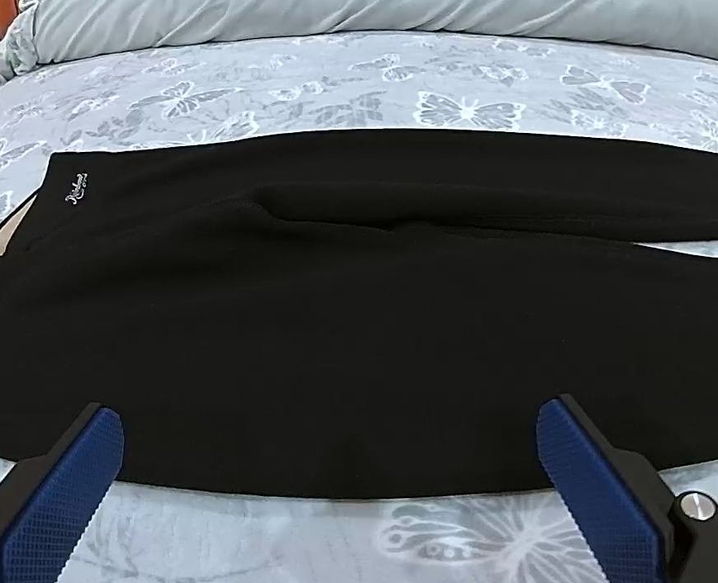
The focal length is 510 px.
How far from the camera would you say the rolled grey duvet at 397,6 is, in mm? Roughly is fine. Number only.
816
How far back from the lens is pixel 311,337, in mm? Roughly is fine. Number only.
284
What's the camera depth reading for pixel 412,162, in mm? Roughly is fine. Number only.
401
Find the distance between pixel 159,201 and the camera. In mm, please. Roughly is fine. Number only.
399
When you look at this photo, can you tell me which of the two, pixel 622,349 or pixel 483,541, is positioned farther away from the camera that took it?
pixel 622,349
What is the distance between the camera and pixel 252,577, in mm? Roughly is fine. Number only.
194
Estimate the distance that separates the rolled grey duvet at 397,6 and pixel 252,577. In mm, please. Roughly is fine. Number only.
900
